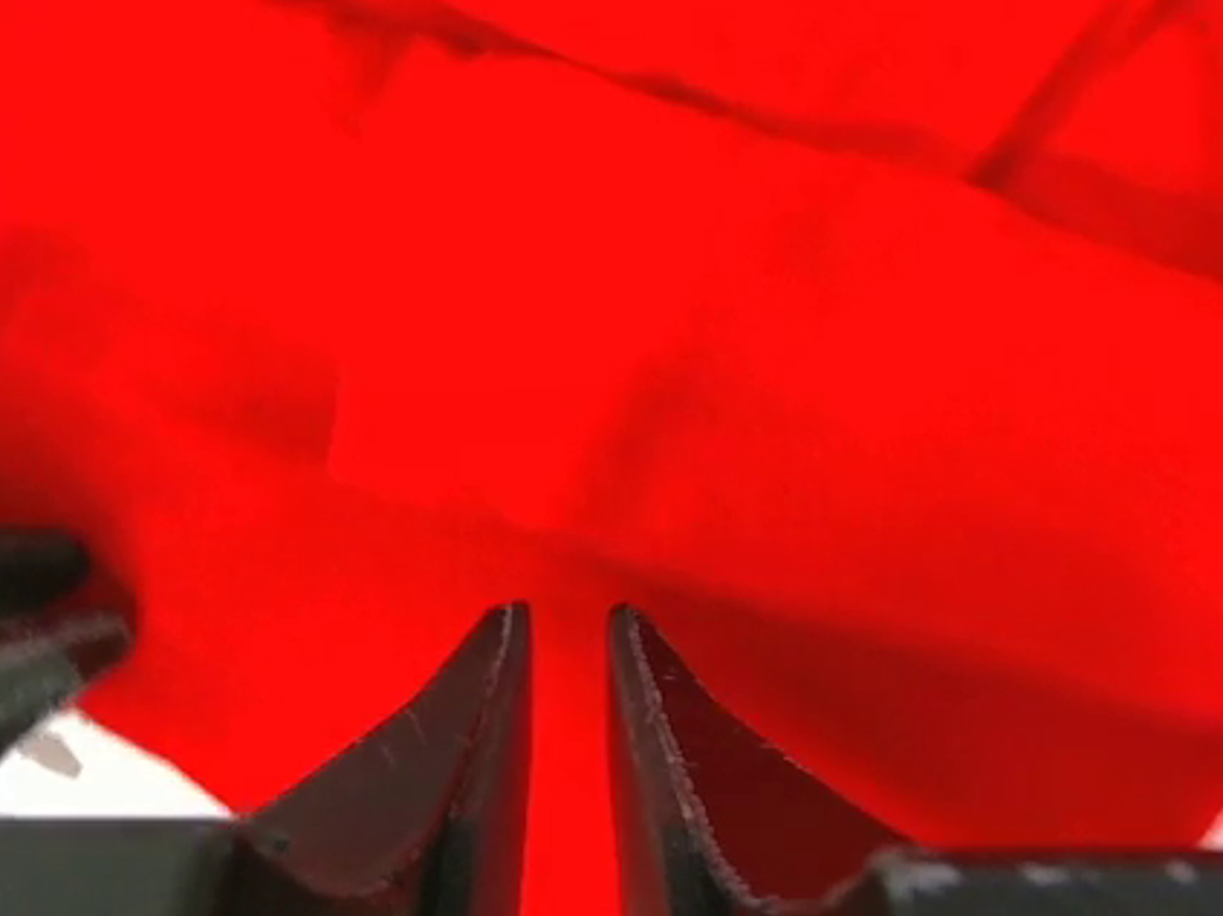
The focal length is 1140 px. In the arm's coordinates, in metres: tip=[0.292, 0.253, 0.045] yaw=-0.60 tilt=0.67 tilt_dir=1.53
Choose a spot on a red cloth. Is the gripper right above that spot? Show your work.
Red cloth: at (871, 235)
Spot straight below the gripper: (627, 574)
Gap right in the picture ≈ 0.033 m
Gap up in the picture ≈ 0.052 m
Picture right, in the arm's axes = (cos(yaw), sin(yaw)) = (cos(-0.60), sin(-0.60)) = (0.825, -0.565)
Picture up, in the arm's axes = (-sin(yaw), cos(yaw)) = (0.565, 0.825)
Move = gap right · picture right + gap up · picture up = 0.033 · (0.825, -0.565) + 0.052 · (0.565, 0.825) = (0.057, 0.024) m
New position = tip + move = (0.292, 0.253) + (0.057, 0.024) = (0.349, 0.277) m
Distance to move = √(0.057² + 0.024²) = 0.062 m
Lined up (within 0.02 m)? 0.062 ≥ 0.02, so no
